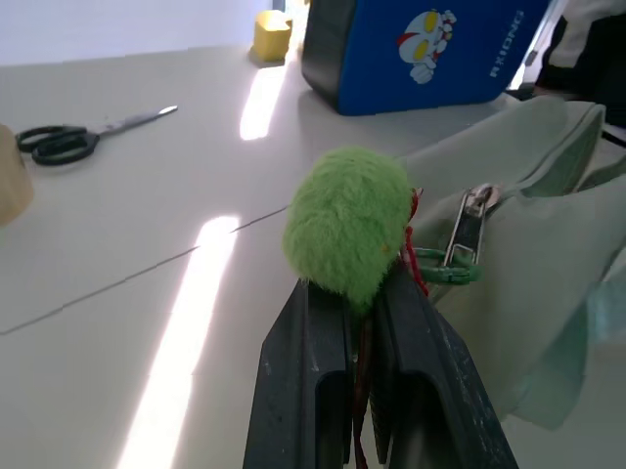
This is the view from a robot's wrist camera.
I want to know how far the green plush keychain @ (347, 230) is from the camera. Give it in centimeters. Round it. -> Roughly 7 cm.
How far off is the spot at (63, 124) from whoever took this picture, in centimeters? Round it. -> Close to 39 cm.
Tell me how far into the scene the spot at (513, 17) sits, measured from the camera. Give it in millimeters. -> Its depth is about 551 mm.
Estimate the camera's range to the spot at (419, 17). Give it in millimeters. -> I'd estimate 466 mm.
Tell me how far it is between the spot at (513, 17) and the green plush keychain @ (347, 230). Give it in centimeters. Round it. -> Around 64 cm, point to point.
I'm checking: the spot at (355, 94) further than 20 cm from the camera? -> Yes
